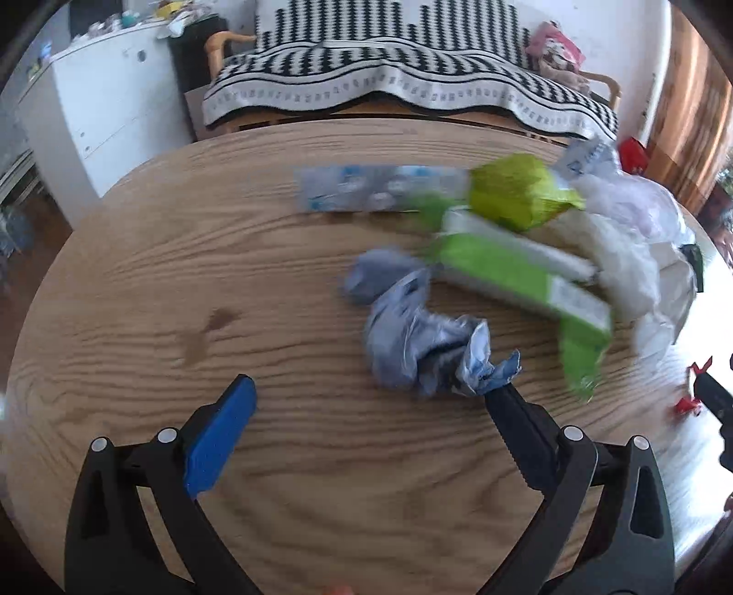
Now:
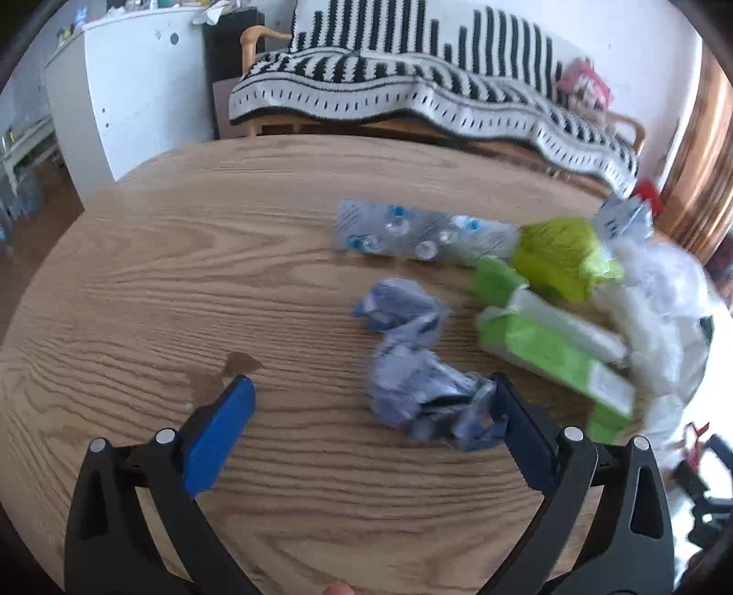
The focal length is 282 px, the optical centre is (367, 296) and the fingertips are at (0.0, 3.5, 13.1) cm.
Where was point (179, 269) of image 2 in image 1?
[166, 253]
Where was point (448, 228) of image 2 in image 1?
[399, 178]
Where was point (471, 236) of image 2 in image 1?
[423, 184]
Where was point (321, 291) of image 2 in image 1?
[293, 248]
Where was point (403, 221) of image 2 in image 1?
[358, 179]
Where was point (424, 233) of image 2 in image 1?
[379, 186]
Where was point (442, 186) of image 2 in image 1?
[408, 150]
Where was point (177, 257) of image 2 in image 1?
[164, 244]
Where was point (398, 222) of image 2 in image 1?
[350, 180]
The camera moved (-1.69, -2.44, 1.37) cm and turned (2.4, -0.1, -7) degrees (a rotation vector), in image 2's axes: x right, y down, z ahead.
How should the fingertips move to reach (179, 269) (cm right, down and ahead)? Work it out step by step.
Same point in image 1: (166, 253)
Lens distortion: too large to triangulate
Estimated depth ≈ 15.6 cm
Right of the camera ≈ -12.5 cm
Down from the camera ≈ -1.8 cm
From the fingertips = (right, down, depth) - fingertips = (-12.5, -1.8, 15.6) - (0.0, 3.5, 13.1) = (-12.5, -5.3, 2.5) cm
Would the fingertips close on that exact spot? no
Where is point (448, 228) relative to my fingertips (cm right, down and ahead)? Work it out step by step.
Same point in image 1: (399, 178)
Lens distortion: small
Without the rotation = (399, 178) rotated by (-2.4, 0.1, 7) degrees = (412, 196)
Parallax in x = 412 - 448 = -36 px
Pixels from centre = 412 - 367 = 45 px
Depth = (focal length · move right - pixels from centre · move ahead) / parallax = (282 · (-1.69) - 45 · 1.37) / (-36) = (-476.58 - 61.65) / (-36) = -538.23 / (-36) = 15.0 cm
Right of the camera ≈ 4.5 cm
Down from the camera ≈ -3.8 cm
From the fingertips = (right, down, depth) - fingertips = (4.5, -3.8, 15.0) - (0.0, 3.5, 13.1) = (4.5, -7.3, 1.9) cm
Would the fingertips close on that exact spot? no
